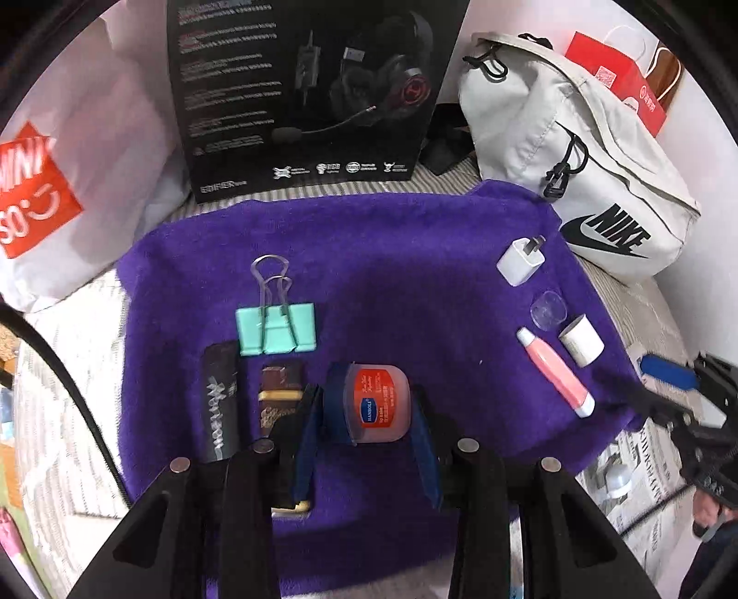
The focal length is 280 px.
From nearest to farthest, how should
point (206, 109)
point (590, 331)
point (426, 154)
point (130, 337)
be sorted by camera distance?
point (130, 337) → point (206, 109) → point (590, 331) → point (426, 154)

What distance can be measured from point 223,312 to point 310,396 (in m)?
0.089

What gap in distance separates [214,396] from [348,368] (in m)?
0.072

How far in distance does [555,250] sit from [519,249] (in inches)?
2.31

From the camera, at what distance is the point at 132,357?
10.7cm

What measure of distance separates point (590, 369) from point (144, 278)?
0.330 metres

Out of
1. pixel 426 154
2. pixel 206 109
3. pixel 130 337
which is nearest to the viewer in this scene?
pixel 130 337

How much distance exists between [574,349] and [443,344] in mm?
110

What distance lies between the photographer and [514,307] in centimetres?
19.7

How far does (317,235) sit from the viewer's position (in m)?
0.182

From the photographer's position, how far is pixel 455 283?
0.197 meters

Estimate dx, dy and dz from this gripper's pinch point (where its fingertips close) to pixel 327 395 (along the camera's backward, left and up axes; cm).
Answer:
(2.1, 1.4, 0.5)

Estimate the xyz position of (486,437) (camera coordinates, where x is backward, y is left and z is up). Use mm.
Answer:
(-146, -72, -70)

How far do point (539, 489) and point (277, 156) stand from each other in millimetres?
255

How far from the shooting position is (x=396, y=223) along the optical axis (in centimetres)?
19.5

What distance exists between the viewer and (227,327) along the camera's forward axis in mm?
154

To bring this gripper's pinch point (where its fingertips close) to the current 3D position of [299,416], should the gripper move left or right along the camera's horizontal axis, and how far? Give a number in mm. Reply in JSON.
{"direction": "left", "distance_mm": 23}

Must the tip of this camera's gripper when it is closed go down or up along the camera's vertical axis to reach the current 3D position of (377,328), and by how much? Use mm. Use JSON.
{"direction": "up", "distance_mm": 30}

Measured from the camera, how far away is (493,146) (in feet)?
0.737

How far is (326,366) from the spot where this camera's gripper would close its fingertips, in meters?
0.032

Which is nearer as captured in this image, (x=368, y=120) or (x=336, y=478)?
(x=336, y=478)

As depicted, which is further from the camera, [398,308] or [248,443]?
[398,308]

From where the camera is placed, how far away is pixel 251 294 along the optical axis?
166 mm

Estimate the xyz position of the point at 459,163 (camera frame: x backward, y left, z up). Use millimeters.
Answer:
(-297, -117, 194)

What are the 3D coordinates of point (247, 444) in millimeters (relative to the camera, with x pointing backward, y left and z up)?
(-122, 58, -62)

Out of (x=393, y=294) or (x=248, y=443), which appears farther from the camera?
(x=393, y=294)

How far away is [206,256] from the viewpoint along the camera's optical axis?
0.157 metres
